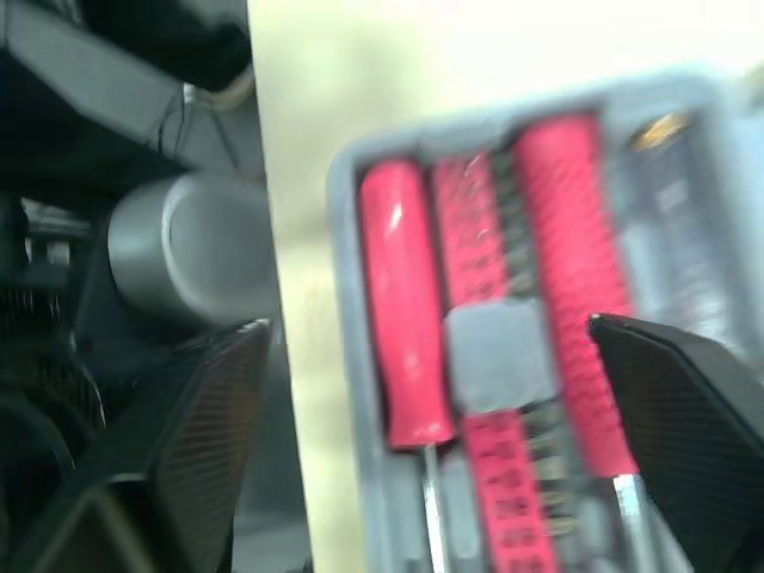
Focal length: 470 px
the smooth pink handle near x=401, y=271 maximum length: 90 mm
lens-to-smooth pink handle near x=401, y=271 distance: 145 mm
